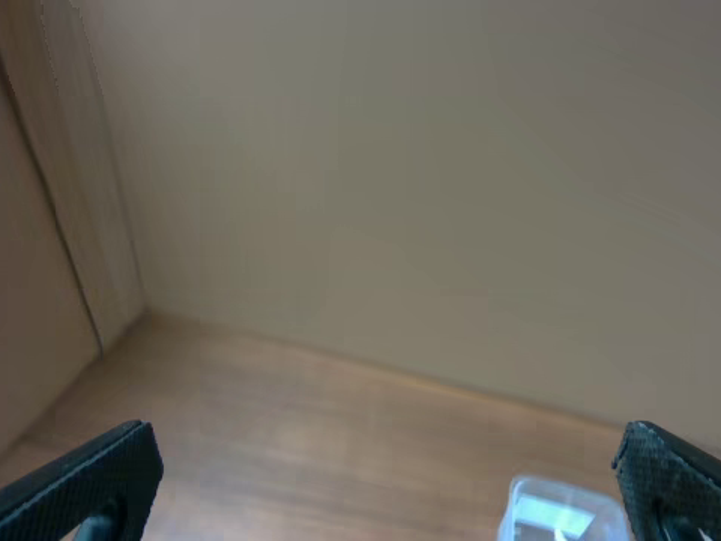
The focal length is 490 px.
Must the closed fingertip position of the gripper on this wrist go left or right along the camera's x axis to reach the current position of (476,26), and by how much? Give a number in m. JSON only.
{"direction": "right", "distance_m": 0.110}

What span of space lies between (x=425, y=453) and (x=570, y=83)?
1.688 feet

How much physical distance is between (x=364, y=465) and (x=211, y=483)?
0.663 feet

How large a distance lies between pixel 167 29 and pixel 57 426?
0.547 metres

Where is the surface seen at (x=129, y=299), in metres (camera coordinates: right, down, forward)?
(-0.384, 0.049, 0.841)

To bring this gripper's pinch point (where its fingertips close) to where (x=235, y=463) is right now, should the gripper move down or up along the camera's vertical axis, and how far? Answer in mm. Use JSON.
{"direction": "down", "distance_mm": 227}

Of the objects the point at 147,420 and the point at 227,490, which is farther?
the point at 147,420

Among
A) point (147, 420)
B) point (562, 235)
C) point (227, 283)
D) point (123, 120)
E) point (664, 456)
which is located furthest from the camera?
point (227, 283)

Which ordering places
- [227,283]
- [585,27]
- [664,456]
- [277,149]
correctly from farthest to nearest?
[227,283] > [277,149] > [585,27] > [664,456]

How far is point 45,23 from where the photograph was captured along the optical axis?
57.4 cm

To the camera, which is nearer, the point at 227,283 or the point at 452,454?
the point at 452,454

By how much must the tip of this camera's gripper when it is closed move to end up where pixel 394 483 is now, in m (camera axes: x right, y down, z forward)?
(0.041, 0.254, 0.562)

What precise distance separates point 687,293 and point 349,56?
1.635 ft

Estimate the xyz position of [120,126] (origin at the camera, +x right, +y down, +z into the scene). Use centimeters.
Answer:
(-32.0, -19.3, 67.5)

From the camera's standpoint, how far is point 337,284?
0.736m

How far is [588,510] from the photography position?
1.816ft

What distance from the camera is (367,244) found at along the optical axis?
26.62 inches

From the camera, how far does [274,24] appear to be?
53.4 cm

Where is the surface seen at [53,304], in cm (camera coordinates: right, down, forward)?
(-41.7, 4.6, 69.0)

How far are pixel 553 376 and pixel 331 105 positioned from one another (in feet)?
1.664

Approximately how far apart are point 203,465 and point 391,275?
36.1 cm

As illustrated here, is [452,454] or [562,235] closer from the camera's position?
[562,235]

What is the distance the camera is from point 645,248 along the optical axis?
561mm

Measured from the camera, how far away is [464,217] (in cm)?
60.7

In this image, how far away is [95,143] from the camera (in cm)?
68.6

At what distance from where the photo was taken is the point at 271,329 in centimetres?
83.8

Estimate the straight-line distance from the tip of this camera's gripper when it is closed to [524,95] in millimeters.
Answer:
490
